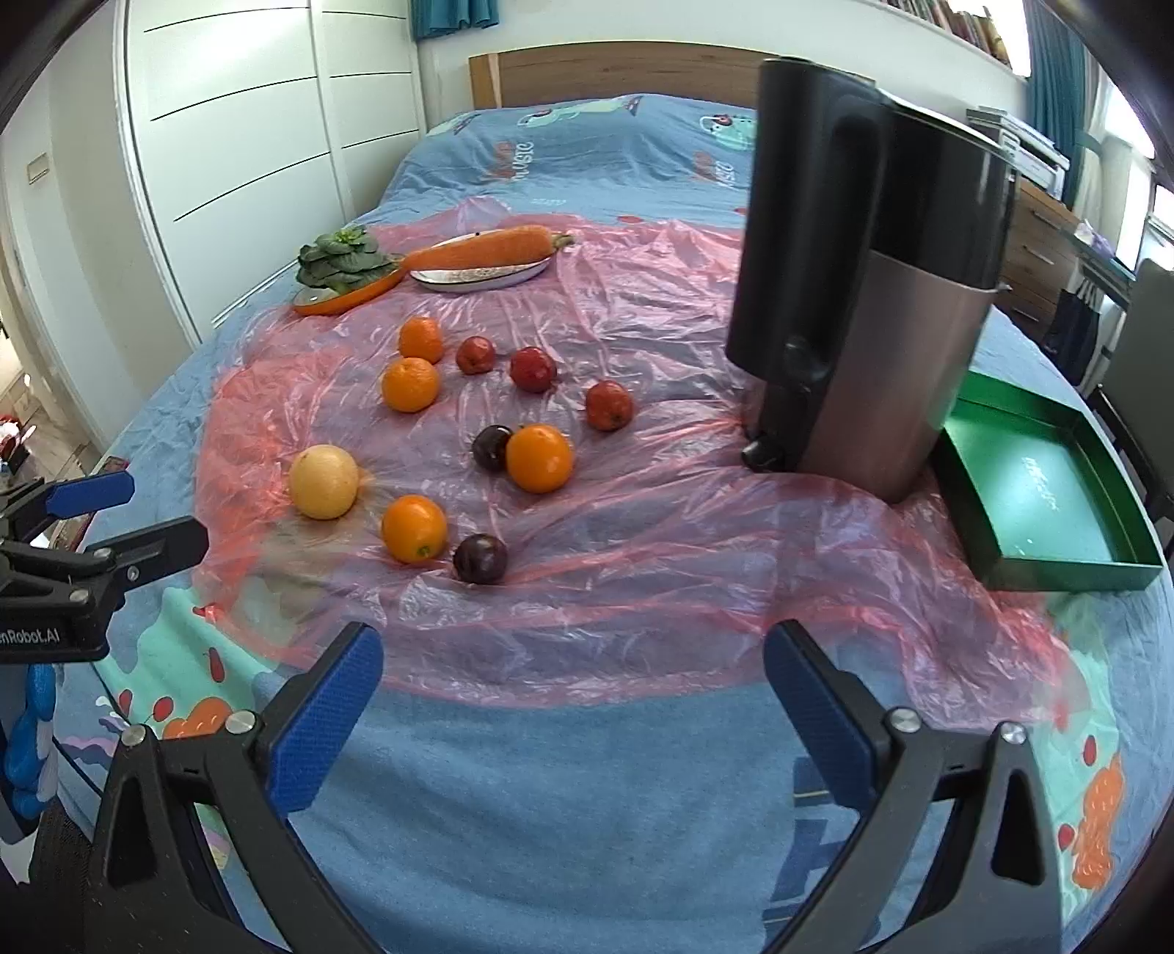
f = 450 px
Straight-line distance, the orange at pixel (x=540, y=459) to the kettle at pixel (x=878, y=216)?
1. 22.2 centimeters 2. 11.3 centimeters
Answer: 1
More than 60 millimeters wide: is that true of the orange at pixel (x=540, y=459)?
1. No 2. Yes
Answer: 1
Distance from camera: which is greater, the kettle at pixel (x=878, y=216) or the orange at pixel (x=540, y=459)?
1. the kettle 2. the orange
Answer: 2
